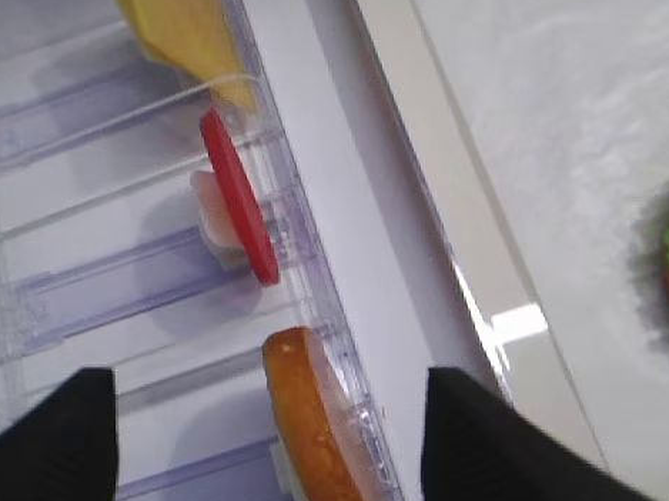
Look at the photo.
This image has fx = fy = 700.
What advance is still needed to bring the fingertips level with the yellow cheese at 174,10? In inches, please. Round it. Number only.
10
I need to point straight at the yellow cheese at 174,10. How much left/right, how much up/down? In inches, please. Round it. Number only. Use signs: + is right and up.
[-2, 2]
